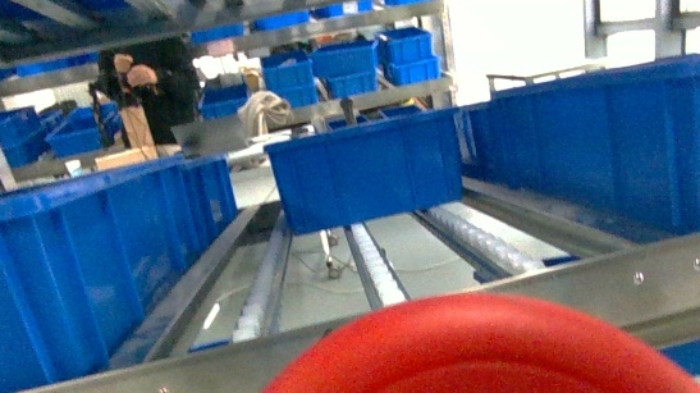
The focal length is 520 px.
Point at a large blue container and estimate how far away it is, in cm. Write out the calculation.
Location: (383, 168)
Opposite edges: (280, 189), (459, 152)
Size in pixels = sqrt((459 - 280)^2 + (189 - 152)^2) = 183 px
Actual size: about 32.6 cm
Depth = focal length * actual size / size in pixels = 520 * 32.6 / 183 = 92.6 cm
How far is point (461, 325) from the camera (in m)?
0.102
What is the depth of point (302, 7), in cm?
107.5
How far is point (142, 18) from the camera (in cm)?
106.4
